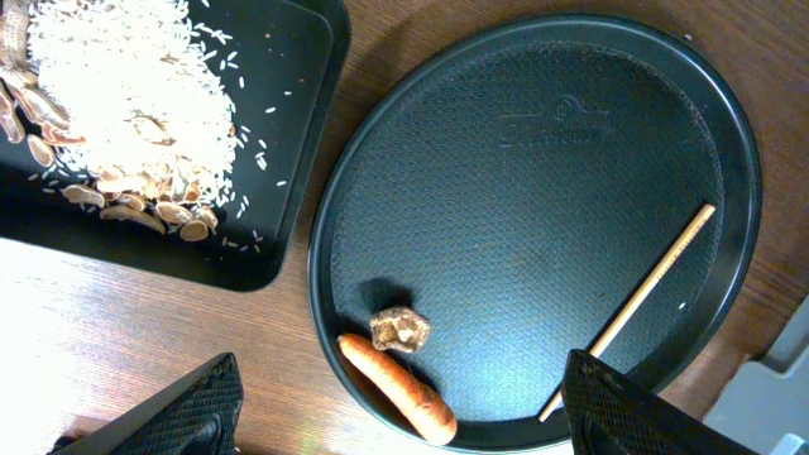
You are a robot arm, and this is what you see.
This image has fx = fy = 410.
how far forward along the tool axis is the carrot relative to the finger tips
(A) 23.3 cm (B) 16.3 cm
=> B
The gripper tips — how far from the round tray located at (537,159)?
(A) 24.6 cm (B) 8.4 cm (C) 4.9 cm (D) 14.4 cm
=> A
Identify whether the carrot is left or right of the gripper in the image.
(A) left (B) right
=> B
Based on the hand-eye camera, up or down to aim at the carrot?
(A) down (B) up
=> A
